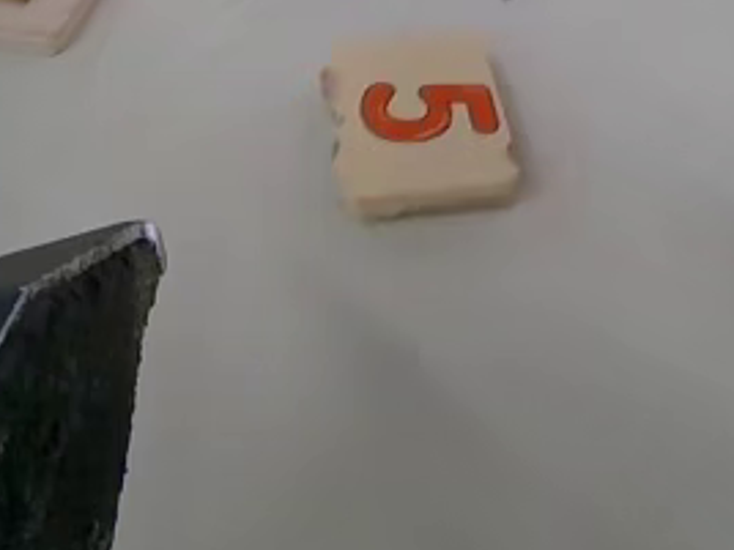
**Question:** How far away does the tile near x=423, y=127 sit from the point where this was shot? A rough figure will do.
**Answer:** 16 centimeters

